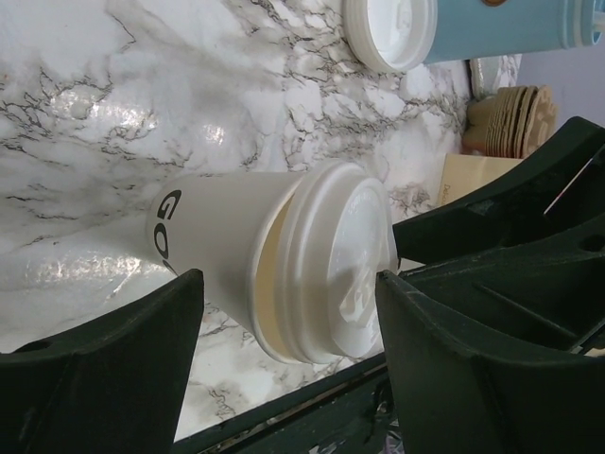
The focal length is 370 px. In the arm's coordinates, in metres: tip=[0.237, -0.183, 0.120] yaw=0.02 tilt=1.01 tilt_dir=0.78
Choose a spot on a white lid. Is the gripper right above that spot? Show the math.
White lid: at (389, 32)
Spot straight below the gripper: (289, 278)
Gap right in the picture ≈ 0.209 m
Gap up in the picture ≈ 0.143 m
Picture right, in the arm's axes = (cos(yaw), sin(yaw)) = (cos(0.02), sin(0.02)) = (1.000, 0.020)
Picture up, in the arm's axes = (-sin(yaw), cos(yaw)) = (-0.020, 1.000)
Move = gap right × picture right + gap up × picture up = 0.209 × (1.000, 0.020) + 0.143 × (-0.020, 1.000) = (0.206, 0.147) m
New position = tip + move = (0.237, -0.183) + (0.206, 0.147) = (0.443, -0.036) m
Distance to move = √(0.206² + 0.147²) = 0.253 m
Lined up (within 0.02 m)? 0.253 ≥ 0.02, so no
